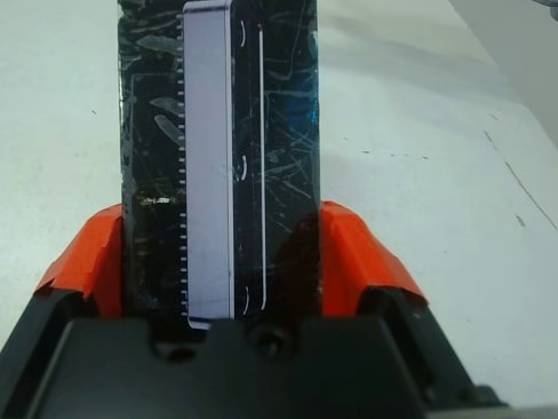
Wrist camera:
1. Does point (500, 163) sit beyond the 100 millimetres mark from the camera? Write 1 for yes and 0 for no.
1
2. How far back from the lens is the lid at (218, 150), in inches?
4.1 inches
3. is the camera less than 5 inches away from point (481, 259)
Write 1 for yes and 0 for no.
0
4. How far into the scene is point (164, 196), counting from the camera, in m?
0.100 metres
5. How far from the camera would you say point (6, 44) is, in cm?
18.2 centimetres
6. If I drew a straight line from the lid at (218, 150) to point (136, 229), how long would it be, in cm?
3.4 centimetres
